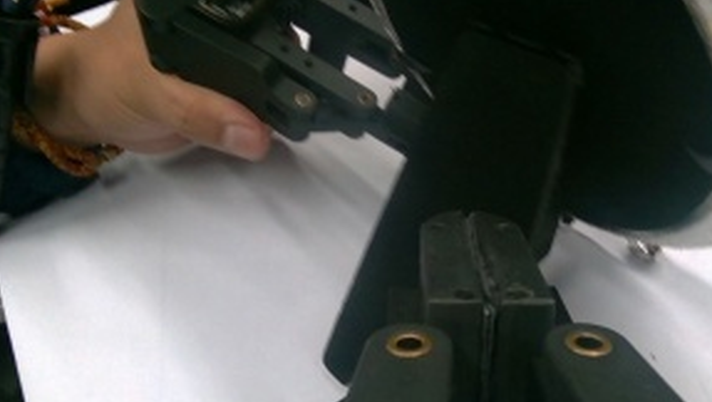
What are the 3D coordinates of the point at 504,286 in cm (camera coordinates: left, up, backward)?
(-2.1, -1.2, -7.4)

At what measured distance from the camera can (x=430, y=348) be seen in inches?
2.50

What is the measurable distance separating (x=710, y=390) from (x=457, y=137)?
11.9 centimetres

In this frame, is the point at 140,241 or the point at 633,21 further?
the point at 140,241

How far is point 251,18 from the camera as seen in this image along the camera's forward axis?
7.71 inches

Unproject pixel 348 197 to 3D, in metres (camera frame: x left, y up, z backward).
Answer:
(0.003, 0.002, -0.262)

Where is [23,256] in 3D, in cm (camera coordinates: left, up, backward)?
(15.7, -2.7, -27.7)

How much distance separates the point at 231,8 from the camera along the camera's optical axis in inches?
7.57

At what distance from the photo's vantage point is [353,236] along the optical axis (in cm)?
24.3

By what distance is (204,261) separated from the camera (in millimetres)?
251

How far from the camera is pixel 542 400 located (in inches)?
2.67

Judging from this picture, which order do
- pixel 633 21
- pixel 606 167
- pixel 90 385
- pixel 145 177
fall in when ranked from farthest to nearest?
pixel 145 177
pixel 90 385
pixel 606 167
pixel 633 21

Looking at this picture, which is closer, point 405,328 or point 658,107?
point 405,328

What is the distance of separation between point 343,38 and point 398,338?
0.585ft

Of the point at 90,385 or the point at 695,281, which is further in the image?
the point at 90,385

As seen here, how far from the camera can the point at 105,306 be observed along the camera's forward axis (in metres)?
0.24

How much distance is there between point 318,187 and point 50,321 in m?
0.13

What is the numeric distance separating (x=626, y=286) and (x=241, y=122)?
15.7cm

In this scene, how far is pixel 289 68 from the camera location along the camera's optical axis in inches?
7.65

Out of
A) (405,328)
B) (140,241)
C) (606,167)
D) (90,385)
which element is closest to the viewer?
(405,328)

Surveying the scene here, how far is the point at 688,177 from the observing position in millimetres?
137

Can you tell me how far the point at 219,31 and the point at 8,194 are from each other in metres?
0.16

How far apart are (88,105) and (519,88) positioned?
7.10 inches
